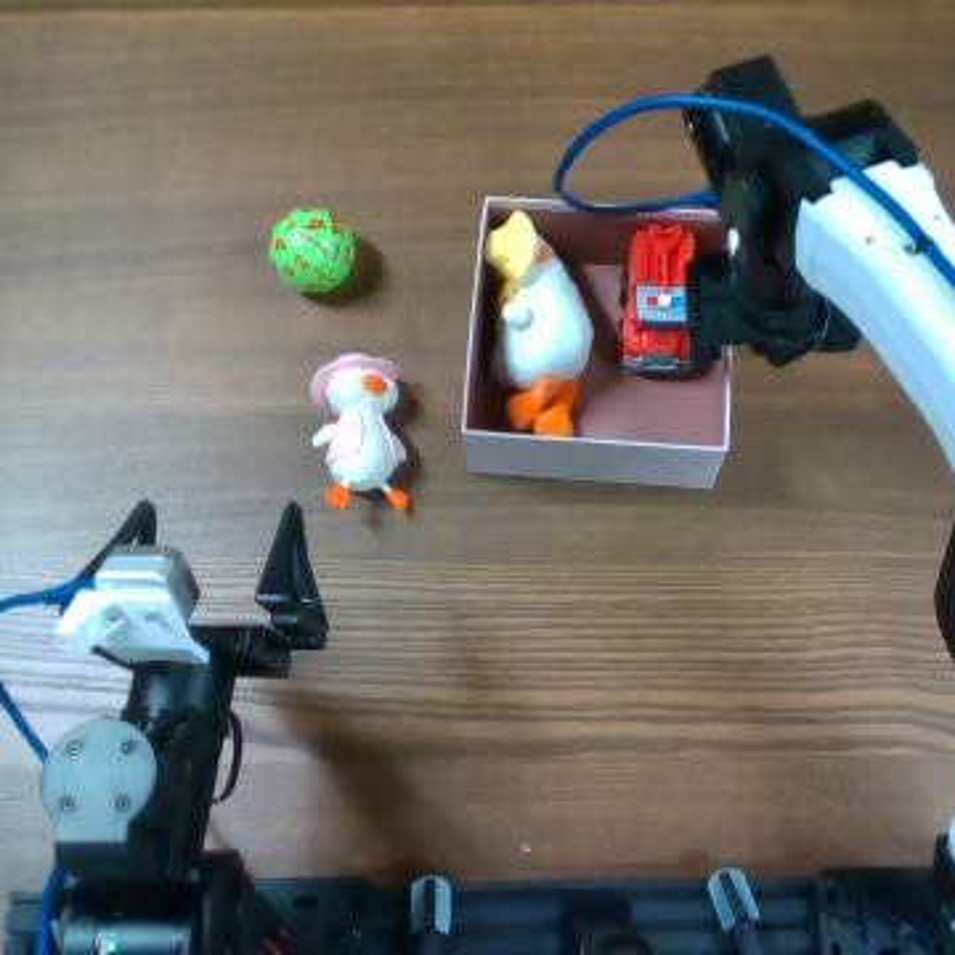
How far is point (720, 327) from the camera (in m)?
0.782
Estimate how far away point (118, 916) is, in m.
0.630
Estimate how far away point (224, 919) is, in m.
0.663
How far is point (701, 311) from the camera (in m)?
0.785
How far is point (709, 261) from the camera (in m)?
0.793
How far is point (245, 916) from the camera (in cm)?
70.0
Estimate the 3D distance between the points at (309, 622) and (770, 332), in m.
0.340
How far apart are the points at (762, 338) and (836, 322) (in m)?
0.049
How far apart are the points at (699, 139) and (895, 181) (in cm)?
16.3
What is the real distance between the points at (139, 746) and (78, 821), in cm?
4.3
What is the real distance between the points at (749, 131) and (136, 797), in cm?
47.5
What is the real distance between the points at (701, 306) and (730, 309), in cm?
1.9
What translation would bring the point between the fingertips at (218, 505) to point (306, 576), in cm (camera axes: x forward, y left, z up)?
-1.5, -5.7, -4.3
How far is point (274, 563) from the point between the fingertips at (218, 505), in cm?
7.6
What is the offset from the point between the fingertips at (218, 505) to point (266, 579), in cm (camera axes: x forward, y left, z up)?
-5.9, -4.3, -4.1
